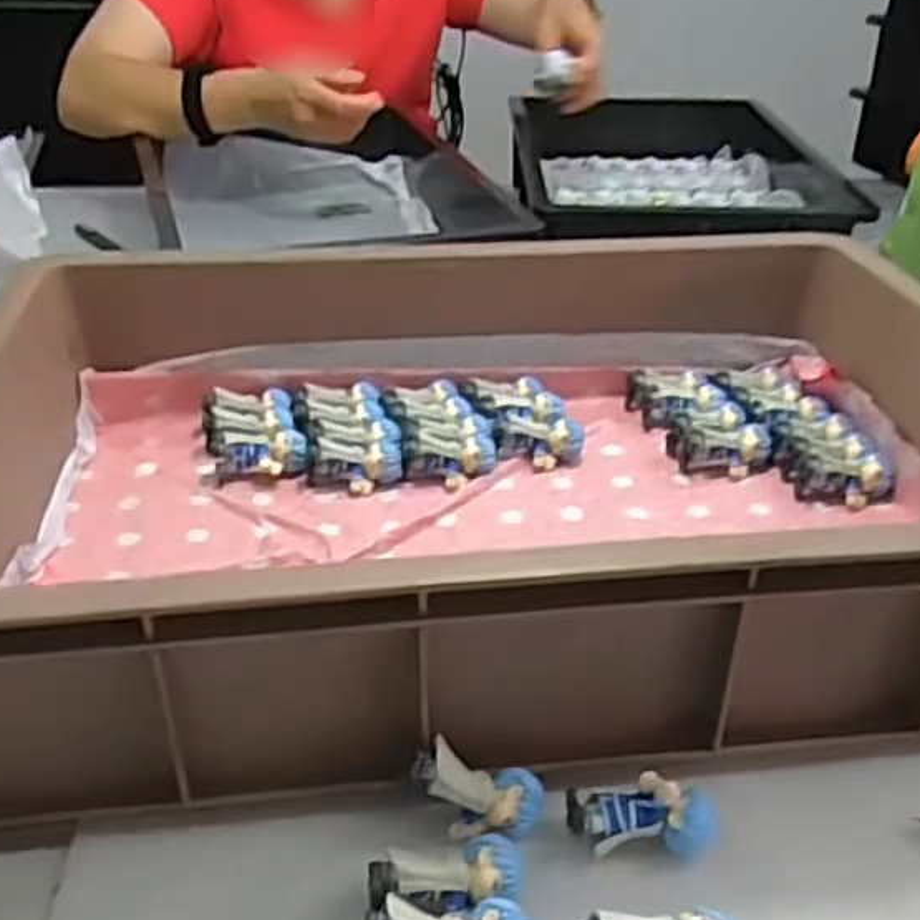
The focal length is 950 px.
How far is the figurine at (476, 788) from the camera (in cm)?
40.7
